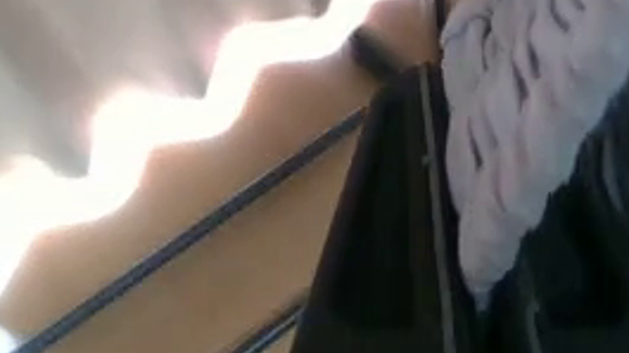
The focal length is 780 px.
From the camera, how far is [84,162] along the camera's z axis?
0.933m

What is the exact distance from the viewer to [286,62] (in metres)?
1.010

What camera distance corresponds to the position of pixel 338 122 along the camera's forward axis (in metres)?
0.953

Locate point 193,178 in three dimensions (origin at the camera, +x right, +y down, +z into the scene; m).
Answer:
(-0.142, 0.000, 0.943)

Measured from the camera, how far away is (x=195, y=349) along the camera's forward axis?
824 mm

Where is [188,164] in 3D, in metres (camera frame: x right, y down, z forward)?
(-0.150, -0.017, 0.955)

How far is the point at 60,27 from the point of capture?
818 millimetres

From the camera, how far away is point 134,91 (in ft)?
3.011

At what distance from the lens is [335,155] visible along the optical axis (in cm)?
92.9

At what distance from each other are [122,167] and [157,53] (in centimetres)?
15.9

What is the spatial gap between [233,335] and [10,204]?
0.311 meters

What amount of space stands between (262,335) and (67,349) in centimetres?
20.7

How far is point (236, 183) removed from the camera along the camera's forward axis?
0.929 m

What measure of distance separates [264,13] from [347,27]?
0.407 ft

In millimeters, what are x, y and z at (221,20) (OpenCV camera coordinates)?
(-109, -191, 931)

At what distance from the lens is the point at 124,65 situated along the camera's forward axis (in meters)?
0.884
